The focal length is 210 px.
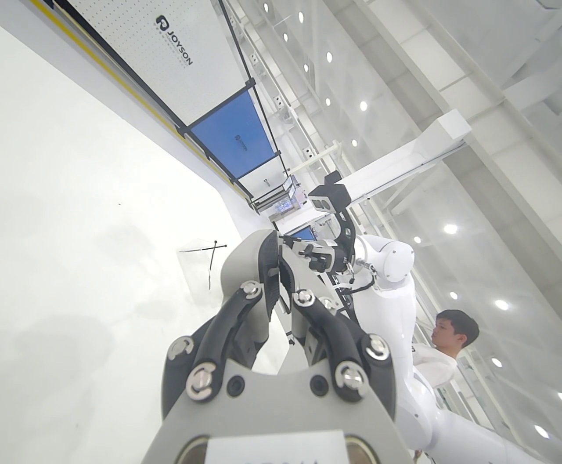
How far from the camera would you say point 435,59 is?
226.3cm

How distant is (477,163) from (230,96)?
9.926ft

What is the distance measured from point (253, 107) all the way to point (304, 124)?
3034 millimetres

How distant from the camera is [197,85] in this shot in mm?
1805

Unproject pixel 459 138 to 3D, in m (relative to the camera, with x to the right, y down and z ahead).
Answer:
(1.971, -1.161, 2.088)

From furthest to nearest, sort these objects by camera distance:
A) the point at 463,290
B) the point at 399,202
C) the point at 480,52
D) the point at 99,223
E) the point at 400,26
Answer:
1. the point at 399,202
2. the point at 463,290
3. the point at 400,26
4. the point at 480,52
5. the point at 99,223

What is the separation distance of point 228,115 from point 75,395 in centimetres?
262.8

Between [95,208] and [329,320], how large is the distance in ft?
0.97

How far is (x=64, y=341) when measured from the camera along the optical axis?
0.15 meters

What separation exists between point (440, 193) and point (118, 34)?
13.397 feet

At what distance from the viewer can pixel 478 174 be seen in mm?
2440

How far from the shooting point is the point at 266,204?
4.21 meters

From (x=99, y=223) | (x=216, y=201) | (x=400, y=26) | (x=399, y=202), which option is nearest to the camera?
(x=99, y=223)

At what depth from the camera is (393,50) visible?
263.5 centimetres

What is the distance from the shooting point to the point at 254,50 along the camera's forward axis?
4.19m

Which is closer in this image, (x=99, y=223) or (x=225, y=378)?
(x=225, y=378)

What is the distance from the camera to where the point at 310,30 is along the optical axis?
12.223 feet

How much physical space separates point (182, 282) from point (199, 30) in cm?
208.5

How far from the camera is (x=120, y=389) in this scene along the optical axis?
6.84 inches

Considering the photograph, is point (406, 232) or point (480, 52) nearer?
point (480, 52)

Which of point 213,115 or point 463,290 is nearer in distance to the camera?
point 213,115

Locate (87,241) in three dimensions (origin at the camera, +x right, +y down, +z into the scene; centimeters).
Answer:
(-20.2, -0.5, 21.1)

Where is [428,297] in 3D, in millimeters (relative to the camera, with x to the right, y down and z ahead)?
(3186, 1058, 4178)
